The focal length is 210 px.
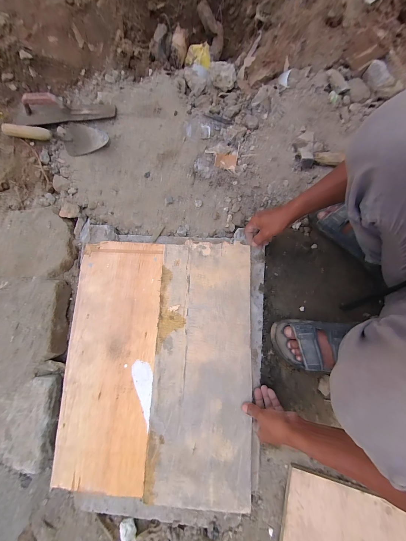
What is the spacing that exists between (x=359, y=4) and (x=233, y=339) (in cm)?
122.8

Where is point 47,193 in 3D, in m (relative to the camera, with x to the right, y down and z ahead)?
(-0.436, -0.218, 0.597)

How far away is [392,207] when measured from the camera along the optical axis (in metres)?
0.230

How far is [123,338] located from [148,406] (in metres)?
0.168

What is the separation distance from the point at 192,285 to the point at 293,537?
54.1cm

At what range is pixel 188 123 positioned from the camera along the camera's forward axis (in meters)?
0.656

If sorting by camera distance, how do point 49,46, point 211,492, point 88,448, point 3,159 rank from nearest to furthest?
point 211,492, point 88,448, point 3,159, point 49,46

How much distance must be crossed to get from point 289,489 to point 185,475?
0.725ft

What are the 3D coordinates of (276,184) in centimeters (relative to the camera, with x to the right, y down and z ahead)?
(21.4, -25.2, 61.0)

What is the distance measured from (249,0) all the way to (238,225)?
1.015 metres

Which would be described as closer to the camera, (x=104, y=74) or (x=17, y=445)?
(x=17, y=445)

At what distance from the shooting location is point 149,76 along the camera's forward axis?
71.4 centimetres

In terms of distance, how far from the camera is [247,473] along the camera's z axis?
1.524 ft

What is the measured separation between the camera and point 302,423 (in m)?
0.388

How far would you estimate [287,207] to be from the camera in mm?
434

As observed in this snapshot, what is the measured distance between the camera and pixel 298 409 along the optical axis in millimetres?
490

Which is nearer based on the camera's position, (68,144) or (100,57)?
(68,144)

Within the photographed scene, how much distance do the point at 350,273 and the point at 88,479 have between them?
778 millimetres

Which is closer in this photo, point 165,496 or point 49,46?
point 165,496

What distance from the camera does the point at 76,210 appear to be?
59.0 cm

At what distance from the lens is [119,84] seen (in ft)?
2.264

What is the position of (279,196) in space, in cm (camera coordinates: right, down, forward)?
(21.8, -21.2, 59.8)

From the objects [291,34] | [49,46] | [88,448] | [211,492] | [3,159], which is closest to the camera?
[211,492]
